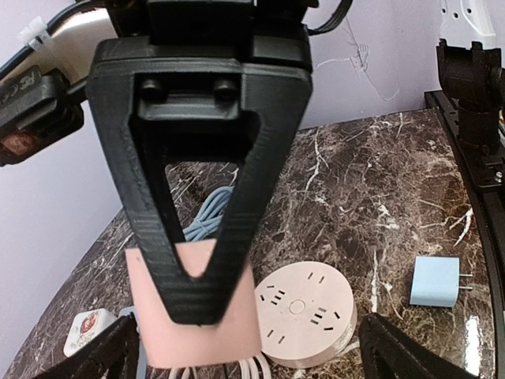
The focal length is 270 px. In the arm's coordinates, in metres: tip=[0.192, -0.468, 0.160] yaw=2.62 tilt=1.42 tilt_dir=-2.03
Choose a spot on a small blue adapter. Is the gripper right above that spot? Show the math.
Small blue adapter: at (434, 282)
Spot straight below the gripper: (252, 334)
Gap right in the picture ~ 0.113 m
Gap up in the picture ~ 0.059 m
Picture right, in the arm's axes = (cos(yaw), sin(yaw)) = (cos(2.62), sin(2.62)) = (-0.867, 0.498)
Picture up, in the arm's axes = (-sin(yaw), cos(yaw)) = (-0.498, -0.867)
Move = gap right * picture right + gap up * picture up = 0.113 * (-0.867, 0.498) + 0.059 * (-0.498, -0.867) = (-0.127, 0.005) m
Goal = tip + move = (0.192, -0.468) + (-0.127, 0.005) = (0.065, -0.463) m
Distance to move = sqrt((-0.127)**2 + 0.005**2) = 0.127 m
Lined up (within 0.02 m)? 0.127 >= 0.02, so no
